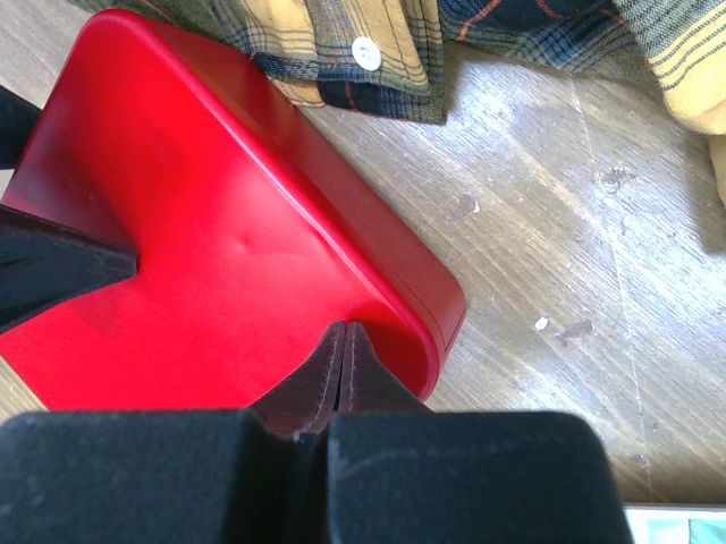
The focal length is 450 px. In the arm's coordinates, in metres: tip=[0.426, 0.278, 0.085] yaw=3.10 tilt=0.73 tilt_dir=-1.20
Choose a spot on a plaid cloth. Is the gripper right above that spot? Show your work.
Plaid cloth: pixel (596, 45)
Spot straight below the gripper: (402, 286)
Error right in the picture ≈ 0.071 m
Error up in the picture ≈ 0.091 m
Picture right, in the arm's axes = (cos(yaw), sin(yaw)) = (cos(3.10), sin(3.10)) = (-0.999, 0.042)
Picture up, in the arm's axes = (-sin(yaw), cos(yaw)) = (-0.042, -0.999)
Move = error right × picture right + error up × picture up = 0.071 × (-0.999, 0.042) + 0.091 × (-0.042, -0.999) = (-0.075, -0.088) m
Target = tip + move = (0.426, 0.278) + (-0.075, -0.088) = (0.351, 0.190) m
Distance to move = √((-0.075)² + (-0.088)²) = 0.116 m
Lined up (within 0.02 m)? 0.116 ≥ 0.02, so no
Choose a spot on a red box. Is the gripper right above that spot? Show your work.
Red box: pixel (167, 150)
Spot straight below the gripper: (402, 286)
Error right in the picture ≈ -0.070 m
Error up in the picture ≈ 0.061 m
Picture right, in the arm's axes = (cos(yaw), sin(yaw)) = (cos(3.10), sin(3.10)) = (-0.999, 0.042)
Picture up, in the arm's axes = (-sin(yaw), cos(yaw)) = (-0.042, -0.999)
Move = error right × picture right + error up × picture up = -0.070 × (-0.999, 0.042) + 0.061 × (-0.042, -0.999) = (0.067, -0.064) m
Target = tip + move = (0.426, 0.278) + (0.067, -0.064) = (0.493, 0.214) m
Distance to move = √(0.067² + (-0.064)²) = 0.093 m
Lined up (within 0.02 m)? 0.093 ≥ 0.02, so no
